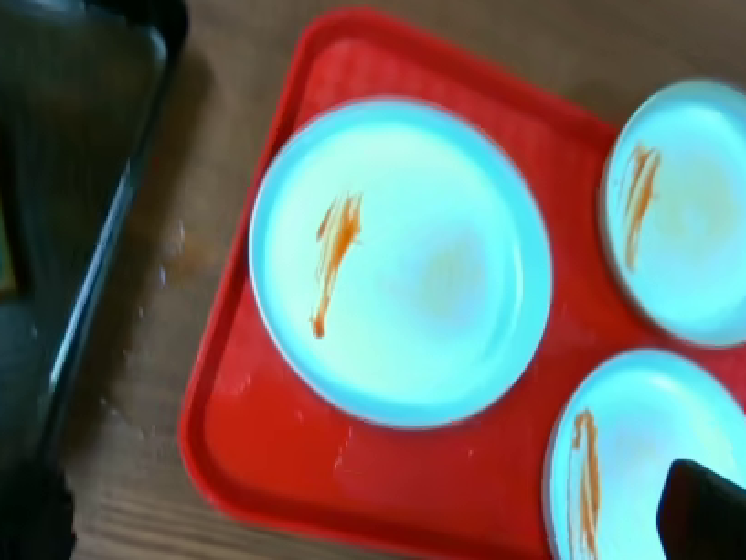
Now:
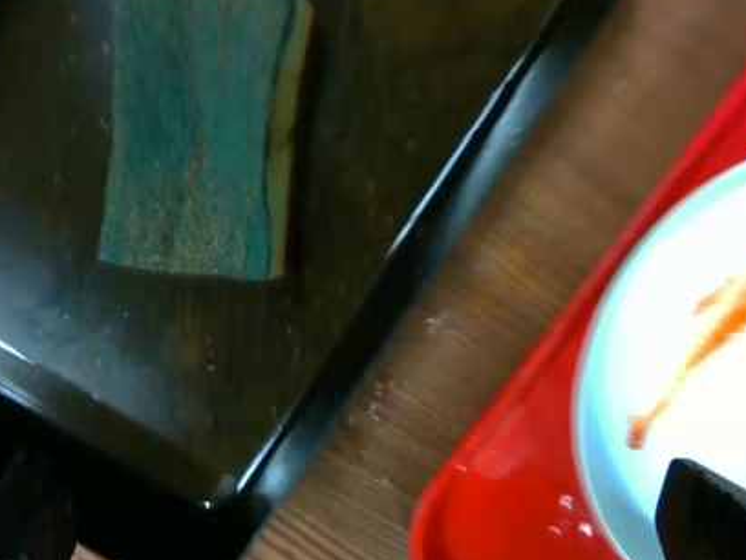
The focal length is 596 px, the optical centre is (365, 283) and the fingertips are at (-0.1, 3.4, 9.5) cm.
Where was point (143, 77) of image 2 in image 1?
out of view
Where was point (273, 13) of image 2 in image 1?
out of view
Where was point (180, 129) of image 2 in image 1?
out of view
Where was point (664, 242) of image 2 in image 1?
[278, 196]
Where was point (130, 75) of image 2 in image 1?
out of view
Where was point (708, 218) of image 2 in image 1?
[298, 176]
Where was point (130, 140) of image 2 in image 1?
out of view
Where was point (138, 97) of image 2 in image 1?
out of view
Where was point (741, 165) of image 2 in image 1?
[298, 136]
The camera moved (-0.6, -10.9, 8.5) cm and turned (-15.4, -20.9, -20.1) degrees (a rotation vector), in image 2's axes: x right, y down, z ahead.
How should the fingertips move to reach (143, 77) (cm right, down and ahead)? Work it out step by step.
Match in image 1: out of view, so can't triangulate
Depth ≈ 17.9 cm
Right of the camera = (x - centre x) × depth / focal length = (143 - 365) × 17.9 / 596 = -6.7 cm
Down from the camera = (y - centre y) × depth / focal length = (77 - 283) × 17.9 / 596 = -6.2 cm
From the fingertips = (right, down, depth) - fingertips = (-6.7, -6.2, 17.9) - (-0.1, 3.4, 9.5) = (-6.6, -9.6, 8.4) cm
Between the fingers? no
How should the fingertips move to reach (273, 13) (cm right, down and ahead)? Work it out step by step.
Match in image 1: out of view, so can't triangulate
Depth ≈ 17.4 cm
Right of the camera = (x - centre x) × depth / focal length = (273 - 365) × 17.4 / 596 = -2.7 cm
Down from the camera = (y - centre y) × depth / focal length = (13 - 283) × 17.4 / 596 = -7.9 cm
From the fingertips = (right, down, depth) - fingertips = (-2.7, -7.9, 17.4) - (-0.1, 3.4, 9.5) = (-2.6, -11.3, 7.9) cm
Between the fingers? no
